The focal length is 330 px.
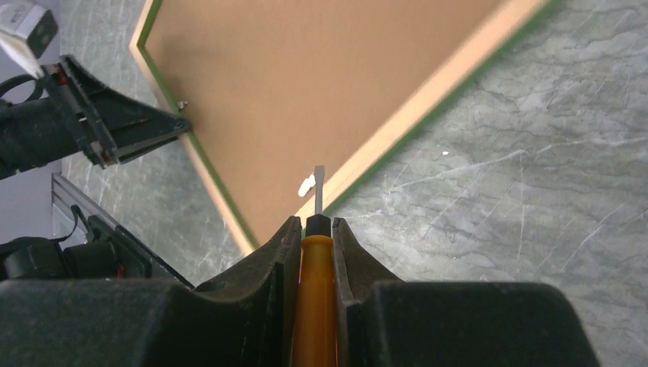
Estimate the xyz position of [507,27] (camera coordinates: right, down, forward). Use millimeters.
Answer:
(104, -91, 192)

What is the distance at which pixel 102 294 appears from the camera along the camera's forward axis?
3.3 centimetres

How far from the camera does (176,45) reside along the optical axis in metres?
0.38

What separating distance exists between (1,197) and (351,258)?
2.717 ft

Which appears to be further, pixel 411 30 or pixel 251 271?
pixel 411 30

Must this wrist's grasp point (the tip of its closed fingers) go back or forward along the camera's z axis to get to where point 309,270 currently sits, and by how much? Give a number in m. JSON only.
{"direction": "back", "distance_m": 0.032}

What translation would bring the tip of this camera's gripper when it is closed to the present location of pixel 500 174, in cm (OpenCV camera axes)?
(11.4, -2.3, 6.0)

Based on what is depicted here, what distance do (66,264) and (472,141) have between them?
547 mm

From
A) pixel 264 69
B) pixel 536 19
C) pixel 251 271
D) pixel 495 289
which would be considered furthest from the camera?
pixel 264 69

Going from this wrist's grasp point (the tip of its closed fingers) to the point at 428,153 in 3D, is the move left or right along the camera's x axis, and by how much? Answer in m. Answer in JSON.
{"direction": "right", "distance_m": 0.075}

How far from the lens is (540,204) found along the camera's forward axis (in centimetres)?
19.9

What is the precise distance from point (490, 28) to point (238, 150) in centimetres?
24.0

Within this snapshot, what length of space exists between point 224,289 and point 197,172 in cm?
33.4

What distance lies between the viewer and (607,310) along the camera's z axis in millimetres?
185

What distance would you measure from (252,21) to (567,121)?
263 mm

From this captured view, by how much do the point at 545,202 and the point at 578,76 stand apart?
7.3 centimetres

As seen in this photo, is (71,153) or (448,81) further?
(71,153)

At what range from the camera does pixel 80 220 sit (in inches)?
23.63

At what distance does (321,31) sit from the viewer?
26.3 centimetres

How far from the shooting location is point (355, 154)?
0.844 ft

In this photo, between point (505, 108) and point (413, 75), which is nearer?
point (505, 108)

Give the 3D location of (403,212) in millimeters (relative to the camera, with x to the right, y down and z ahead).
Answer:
(55, 23, 249)

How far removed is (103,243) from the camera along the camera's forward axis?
1.689 feet

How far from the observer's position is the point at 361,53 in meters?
0.24

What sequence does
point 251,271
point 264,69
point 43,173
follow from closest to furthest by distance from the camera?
1. point 251,271
2. point 264,69
3. point 43,173

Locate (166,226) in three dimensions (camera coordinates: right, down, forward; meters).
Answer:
(-0.221, 0.061, 0.448)

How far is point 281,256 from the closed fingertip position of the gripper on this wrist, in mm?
55
